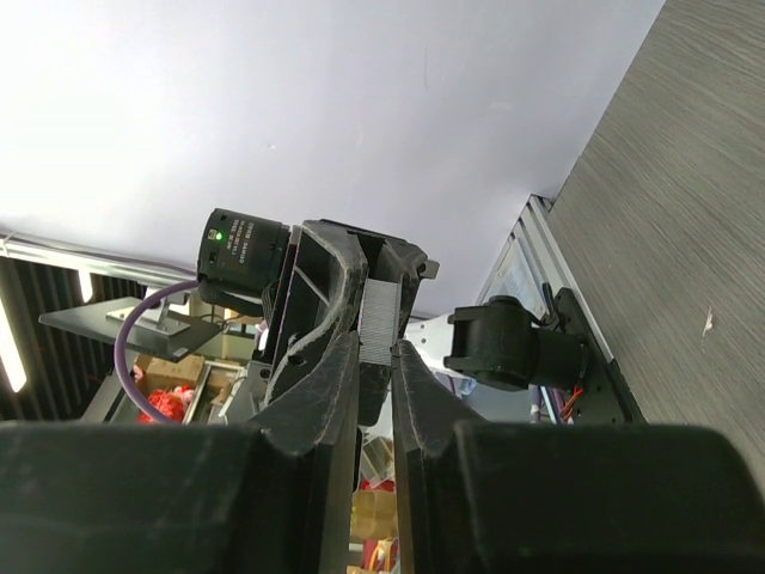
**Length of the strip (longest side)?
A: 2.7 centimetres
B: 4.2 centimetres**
A

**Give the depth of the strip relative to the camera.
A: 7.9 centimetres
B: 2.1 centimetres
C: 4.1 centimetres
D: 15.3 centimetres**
D

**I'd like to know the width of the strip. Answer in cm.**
1.2 centimetres

